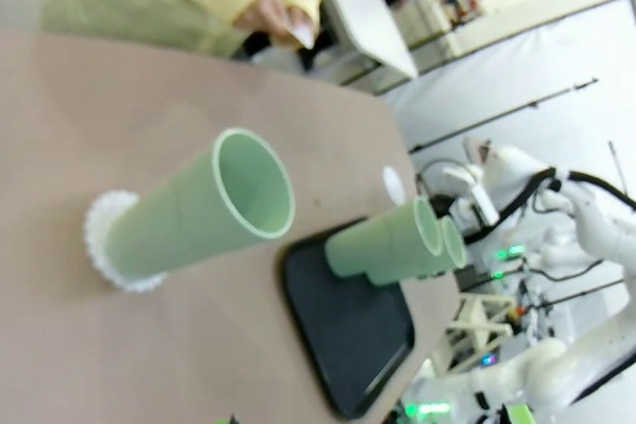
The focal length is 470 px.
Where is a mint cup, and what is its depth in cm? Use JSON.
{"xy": [238, 168], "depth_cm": 37.8}
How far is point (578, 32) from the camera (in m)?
2.607
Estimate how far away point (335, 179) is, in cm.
82.0
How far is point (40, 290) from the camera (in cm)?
32.6
